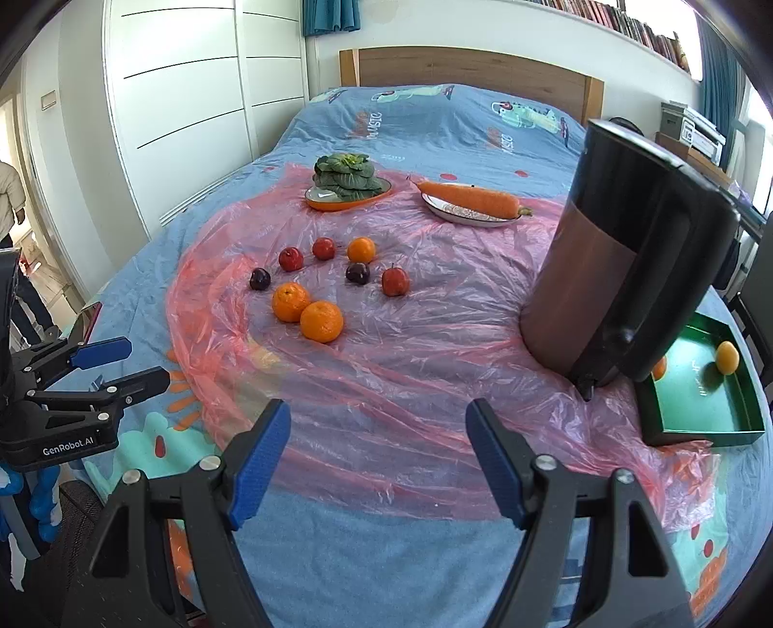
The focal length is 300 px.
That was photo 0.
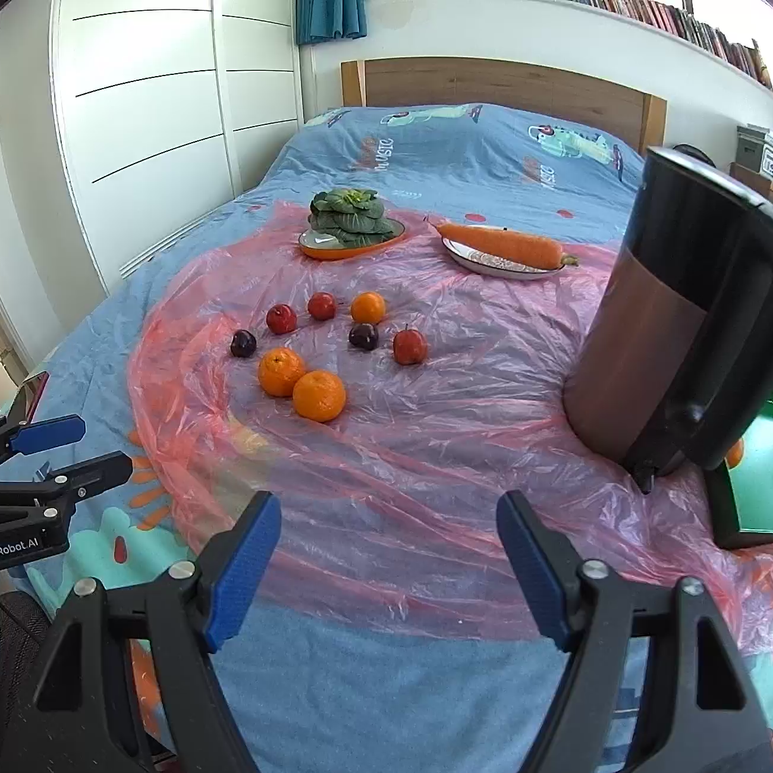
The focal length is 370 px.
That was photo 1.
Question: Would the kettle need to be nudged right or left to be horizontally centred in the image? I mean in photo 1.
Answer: Left

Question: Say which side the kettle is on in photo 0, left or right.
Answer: Right

